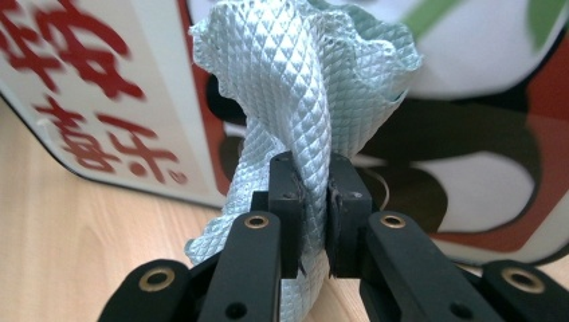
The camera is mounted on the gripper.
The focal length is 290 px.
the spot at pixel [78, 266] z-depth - 0.19 m
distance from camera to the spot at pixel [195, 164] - 0.16 m
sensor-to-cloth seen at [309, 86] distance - 0.07 m
